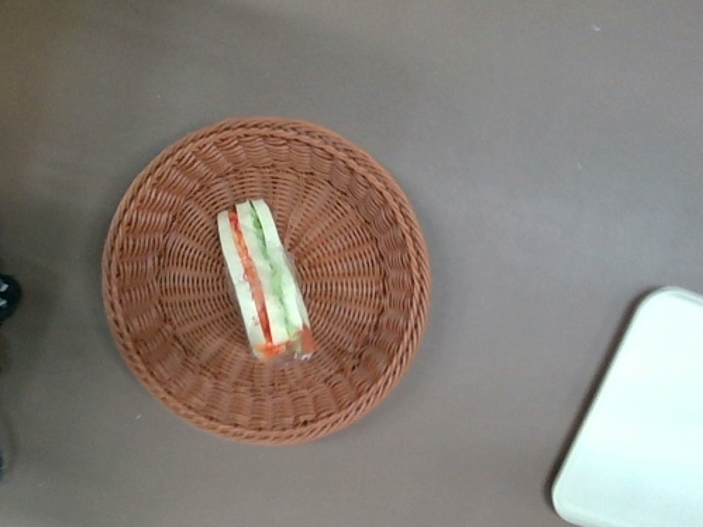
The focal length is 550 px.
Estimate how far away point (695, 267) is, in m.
0.536
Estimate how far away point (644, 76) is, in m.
0.499
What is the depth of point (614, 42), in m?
0.493
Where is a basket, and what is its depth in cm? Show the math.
Position in the image: (347, 224)
Edges: (103, 281), (428, 281)
Size in pixels = 428 − 103 = 325 px
Actual size ≈ 29.0 cm
Distance = focal length × actual size / size in pixels = 550 × 29.0 / 325 = 49.1 cm
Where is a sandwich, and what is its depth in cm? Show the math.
Position in the image: (259, 267)
Edges: (234, 292), (293, 274)
Size in pixels = √((293 − 234)² + (292 − 274)²) = 62 px
Actual size ≈ 5.1 cm
Distance = focal length × actual size / size in pixels = 550 × 5.1 / 62 = 45.2 cm
